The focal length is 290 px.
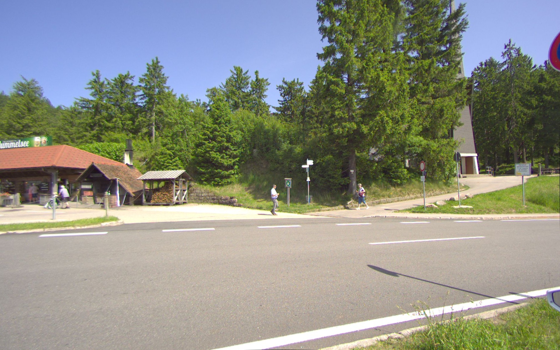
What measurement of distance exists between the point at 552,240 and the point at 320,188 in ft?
52.8

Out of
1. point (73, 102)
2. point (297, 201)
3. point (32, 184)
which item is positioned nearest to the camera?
point (297, 201)

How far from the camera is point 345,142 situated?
2289 centimetres

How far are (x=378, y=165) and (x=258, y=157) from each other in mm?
10947

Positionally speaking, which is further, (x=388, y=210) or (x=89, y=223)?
(x=388, y=210)

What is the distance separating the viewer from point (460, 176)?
119 feet

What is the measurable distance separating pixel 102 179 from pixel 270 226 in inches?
902

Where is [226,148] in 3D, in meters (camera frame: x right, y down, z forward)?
(-5.20, -2.58, 26.86)

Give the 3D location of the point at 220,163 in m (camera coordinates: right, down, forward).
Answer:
(-5.66, -1.24, 26.42)

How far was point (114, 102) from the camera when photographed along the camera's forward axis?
6000cm

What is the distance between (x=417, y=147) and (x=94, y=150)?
38560 millimetres

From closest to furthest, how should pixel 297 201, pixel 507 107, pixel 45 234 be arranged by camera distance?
pixel 45 234, pixel 297 201, pixel 507 107

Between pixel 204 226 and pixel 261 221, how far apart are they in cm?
235

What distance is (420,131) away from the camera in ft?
80.3

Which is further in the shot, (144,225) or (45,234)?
(144,225)

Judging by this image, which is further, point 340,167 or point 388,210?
point 340,167

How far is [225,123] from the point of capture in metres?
28.1

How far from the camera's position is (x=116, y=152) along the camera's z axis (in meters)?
37.4

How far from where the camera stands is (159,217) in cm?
1305

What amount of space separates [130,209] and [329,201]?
44.6ft

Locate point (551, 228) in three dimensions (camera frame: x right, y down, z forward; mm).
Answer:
(9158, 1667, 9775)

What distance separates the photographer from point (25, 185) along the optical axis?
28.1m

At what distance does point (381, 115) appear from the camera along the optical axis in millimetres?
17699
